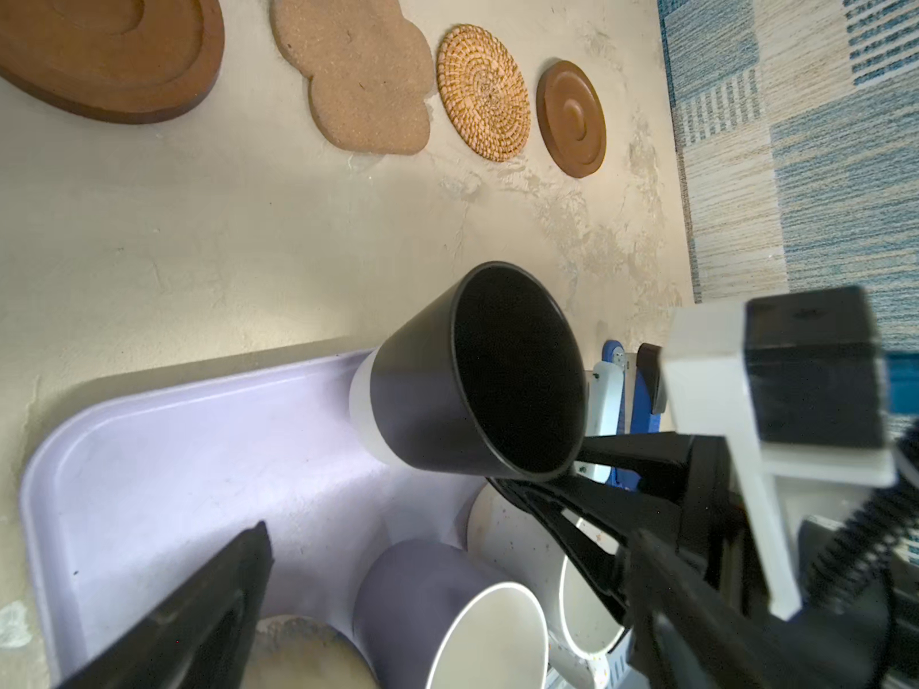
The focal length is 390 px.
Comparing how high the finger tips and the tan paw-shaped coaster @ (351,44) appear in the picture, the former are lower.
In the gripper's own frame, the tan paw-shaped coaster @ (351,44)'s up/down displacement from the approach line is 13.3 cm up.
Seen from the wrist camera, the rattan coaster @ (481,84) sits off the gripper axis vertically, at 11.8 cm up.
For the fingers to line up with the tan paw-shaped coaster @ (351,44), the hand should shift 6.0 cm to the left.
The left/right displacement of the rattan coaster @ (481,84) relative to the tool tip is 3.5 cm to the right.
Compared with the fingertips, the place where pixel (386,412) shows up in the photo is higher.
